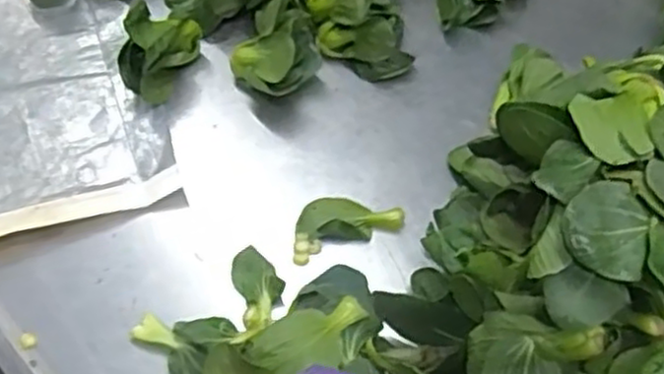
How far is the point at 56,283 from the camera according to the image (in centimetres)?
64.3

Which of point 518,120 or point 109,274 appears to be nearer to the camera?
point 518,120

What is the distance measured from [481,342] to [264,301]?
0.676 ft

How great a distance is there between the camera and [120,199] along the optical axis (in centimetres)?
69.1

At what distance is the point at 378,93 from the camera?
79.0 cm

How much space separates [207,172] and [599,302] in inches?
15.96

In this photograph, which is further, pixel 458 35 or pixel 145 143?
pixel 458 35

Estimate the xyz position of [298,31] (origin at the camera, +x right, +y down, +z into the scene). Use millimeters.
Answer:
(-35, -165, 790)

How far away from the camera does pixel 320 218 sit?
2.277 ft

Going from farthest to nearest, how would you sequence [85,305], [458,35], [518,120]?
[458,35] → [85,305] → [518,120]

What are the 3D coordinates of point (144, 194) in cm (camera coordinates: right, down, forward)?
(-17.8, 0.7, 69.8)

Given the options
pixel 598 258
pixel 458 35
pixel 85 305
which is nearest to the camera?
pixel 598 258

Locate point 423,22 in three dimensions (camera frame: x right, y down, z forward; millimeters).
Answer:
(104, -188, 842)

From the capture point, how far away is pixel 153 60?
0.73 m

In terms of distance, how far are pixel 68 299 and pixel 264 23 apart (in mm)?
346

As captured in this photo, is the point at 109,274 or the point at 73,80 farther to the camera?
the point at 73,80

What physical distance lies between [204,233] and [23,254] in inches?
6.60

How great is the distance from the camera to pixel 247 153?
741mm

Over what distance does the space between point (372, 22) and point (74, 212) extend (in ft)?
1.15

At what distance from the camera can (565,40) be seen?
870 millimetres

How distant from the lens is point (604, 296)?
45.1cm

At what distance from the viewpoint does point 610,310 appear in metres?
0.45

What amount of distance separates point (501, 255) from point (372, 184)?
0.667ft
